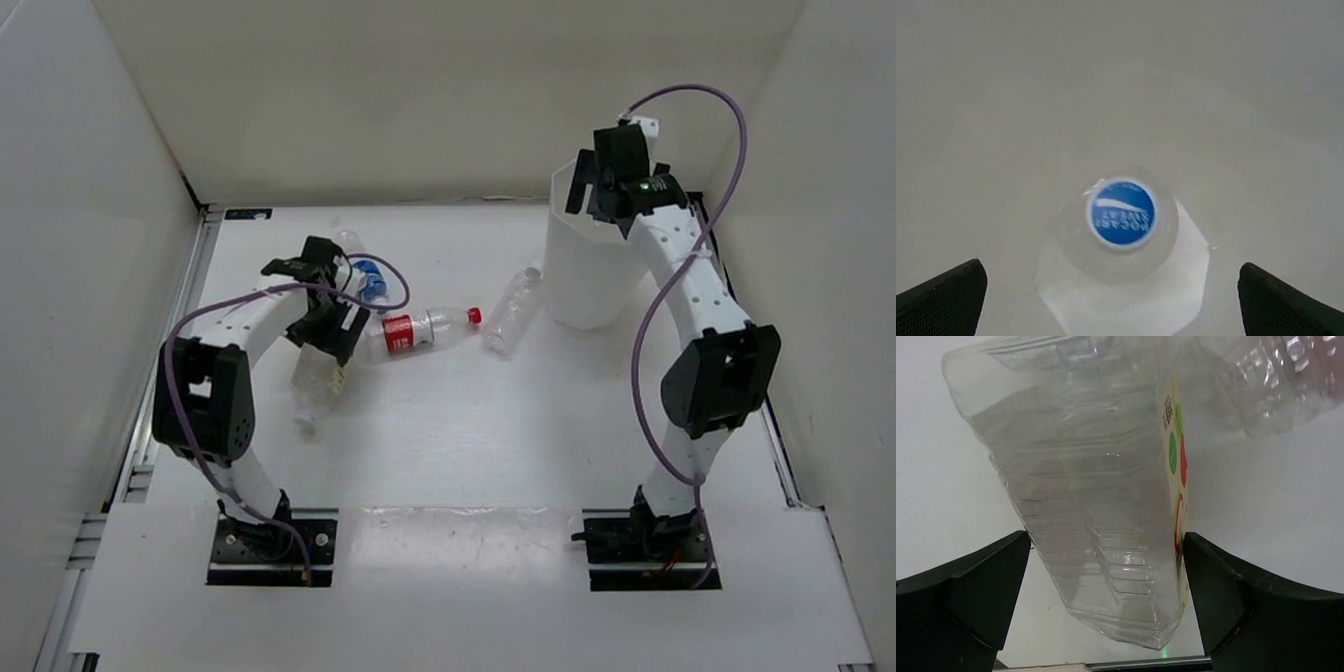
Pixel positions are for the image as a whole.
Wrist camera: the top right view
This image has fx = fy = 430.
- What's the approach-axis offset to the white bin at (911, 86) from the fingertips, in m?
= 0.04
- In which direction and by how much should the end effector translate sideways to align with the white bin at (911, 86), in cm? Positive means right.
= -6
